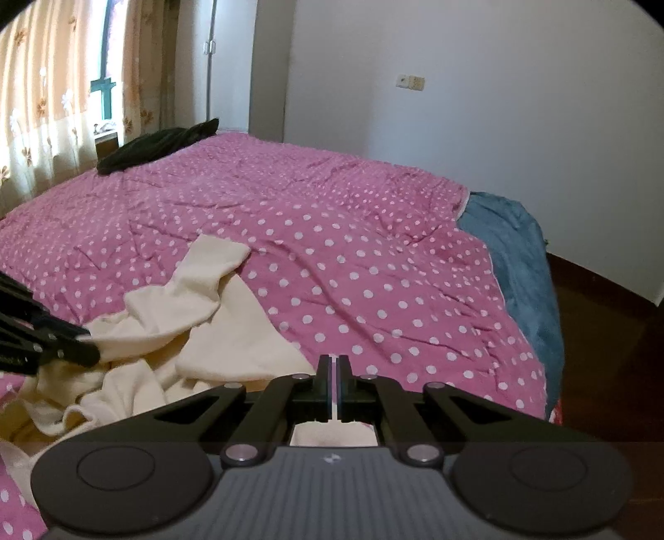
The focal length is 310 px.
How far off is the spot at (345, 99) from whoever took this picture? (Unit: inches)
around 72 inches
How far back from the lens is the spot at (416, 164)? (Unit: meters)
around 1.89 meters
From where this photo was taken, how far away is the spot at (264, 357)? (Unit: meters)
around 0.26 meters
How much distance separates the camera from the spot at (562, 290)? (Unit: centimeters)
around 162 centimeters
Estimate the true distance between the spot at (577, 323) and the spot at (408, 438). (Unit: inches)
around 76 inches
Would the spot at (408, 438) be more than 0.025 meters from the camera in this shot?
yes
